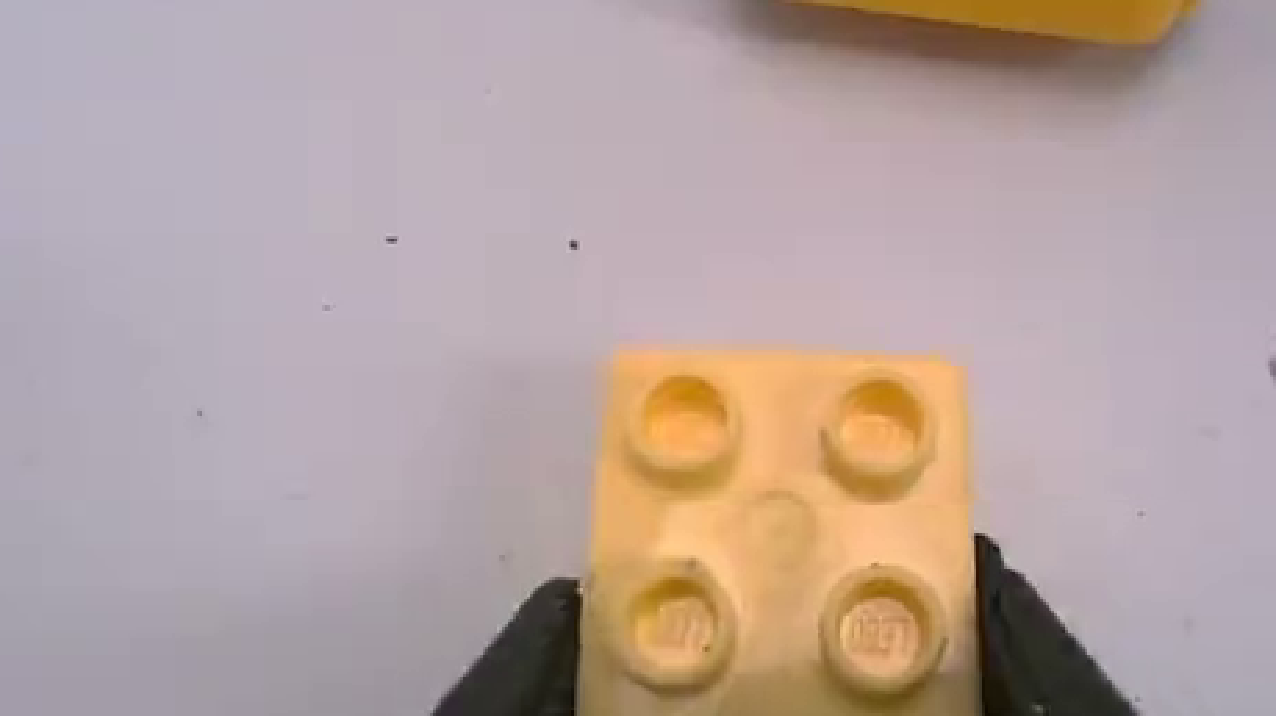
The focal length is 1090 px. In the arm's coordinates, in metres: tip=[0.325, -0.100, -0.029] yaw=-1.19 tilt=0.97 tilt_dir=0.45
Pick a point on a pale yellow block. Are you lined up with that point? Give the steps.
Pale yellow block: at (780, 623)
Going straight down, the gripper lands at: (781, 636)
Error right in the picture ≈ 0.002 m
Error up in the picture ≈ -0.001 m
Picture right, in the arm's axes = (cos(yaw), sin(yaw)) = (cos(-1.19), sin(-1.19)) = (0.372, -0.928)
Picture up, in the arm's axes = (-sin(yaw), cos(yaw)) = (0.928, 0.372)
Move = error right · picture right + error up · picture up = 0.002 · (0.372, -0.928) + (-0.001) · (0.928, 0.372) = (0.000, -0.002) m
Target = tip + move = (0.325, -0.100) + (0.000, -0.002) = (0.325, -0.102) m
Distance to move = √(0.000² + (-0.002)²) = 0.002 m
Lined up (within 0.02 m)? 0.002 < 0.02, so yes
